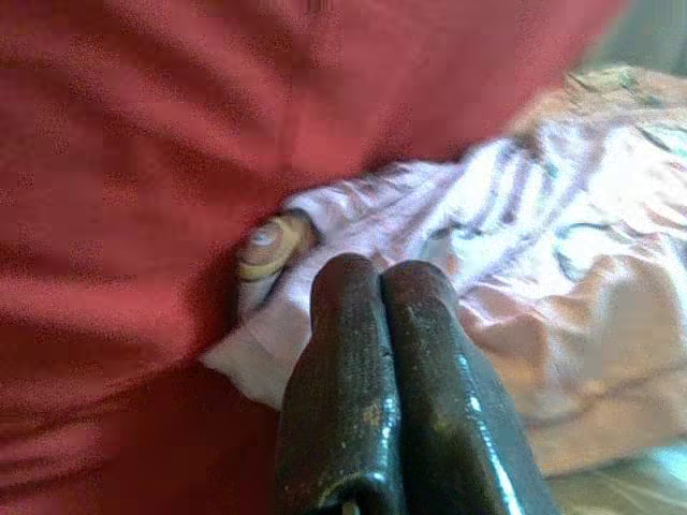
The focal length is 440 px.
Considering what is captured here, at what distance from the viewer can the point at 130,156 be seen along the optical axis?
0.676ft

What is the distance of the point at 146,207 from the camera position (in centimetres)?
23.8

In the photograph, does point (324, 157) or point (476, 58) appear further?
point (476, 58)

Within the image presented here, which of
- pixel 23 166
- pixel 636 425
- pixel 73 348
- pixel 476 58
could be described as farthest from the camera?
pixel 476 58

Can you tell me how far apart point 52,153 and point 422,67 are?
29.5cm

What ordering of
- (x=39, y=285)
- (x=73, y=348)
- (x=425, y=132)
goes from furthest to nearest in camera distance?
(x=425, y=132) > (x=73, y=348) > (x=39, y=285)

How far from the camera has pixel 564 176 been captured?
0.644 m

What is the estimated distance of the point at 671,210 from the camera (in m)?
0.618

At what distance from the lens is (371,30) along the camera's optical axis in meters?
0.275

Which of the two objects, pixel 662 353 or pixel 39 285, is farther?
pixel 662 353

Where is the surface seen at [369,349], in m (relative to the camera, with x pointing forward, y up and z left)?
(0.062, -0.013, -0.004)

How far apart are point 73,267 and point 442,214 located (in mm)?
335

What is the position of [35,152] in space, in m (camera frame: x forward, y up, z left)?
(0.174, 0.043, 0.124)

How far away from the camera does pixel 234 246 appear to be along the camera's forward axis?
34.5 cm

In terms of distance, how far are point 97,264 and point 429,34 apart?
0.287 meters

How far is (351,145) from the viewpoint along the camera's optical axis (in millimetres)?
387

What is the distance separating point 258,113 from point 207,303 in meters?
0.169

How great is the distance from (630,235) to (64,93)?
0.623 m

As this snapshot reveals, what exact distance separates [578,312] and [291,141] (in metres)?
0.253

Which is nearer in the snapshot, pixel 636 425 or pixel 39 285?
pixel 39 285

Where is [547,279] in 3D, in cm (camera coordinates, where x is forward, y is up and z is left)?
(47.4, -2.3, -22.5)

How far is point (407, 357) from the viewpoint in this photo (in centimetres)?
6.3

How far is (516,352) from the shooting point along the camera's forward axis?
1.118 ft
